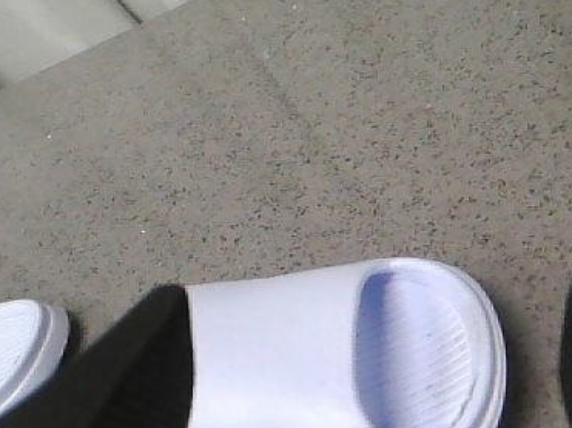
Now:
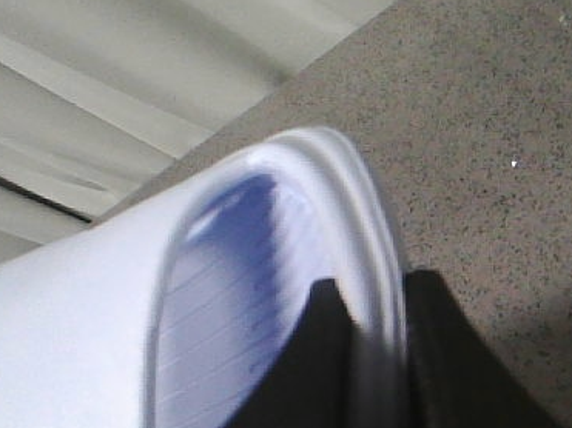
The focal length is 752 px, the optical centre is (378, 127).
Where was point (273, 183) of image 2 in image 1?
moved
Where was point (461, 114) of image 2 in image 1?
[161, 123]
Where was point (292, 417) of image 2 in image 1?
on the gripper
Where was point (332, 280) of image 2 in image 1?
moved
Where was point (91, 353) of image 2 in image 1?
out of view
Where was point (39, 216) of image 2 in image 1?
out of view
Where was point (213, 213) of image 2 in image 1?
moved
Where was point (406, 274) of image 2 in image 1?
on the gripper
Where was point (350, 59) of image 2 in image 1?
[74, 73]
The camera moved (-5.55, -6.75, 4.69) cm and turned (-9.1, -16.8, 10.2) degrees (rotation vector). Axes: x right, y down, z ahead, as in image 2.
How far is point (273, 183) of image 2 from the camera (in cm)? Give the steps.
Match in image 1: it moved, so can't triangulate
Depth by eye ≈ 14.8 cm
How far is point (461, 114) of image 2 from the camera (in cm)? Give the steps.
Match in image 1: (161, 123)
Lens distortion: small
With the camera's turn undone = (161, 123) rotated by (9.1, 16.8, -10.2) degrees = (378, 23)
Disparity in y = 23 − 114 = -91 px
Pixels from centre = 23 − 127 = -104 px
Depth = (focal length × move down − pixels from centre × move ahead) ÷ disparity = (752 × (-6.75) − (-104) × 4.69) ÷ (-91) = (-5076 − (-487.76)) ÷ (-91) = -4588.24 ÷ (-91) = 50.4 cm
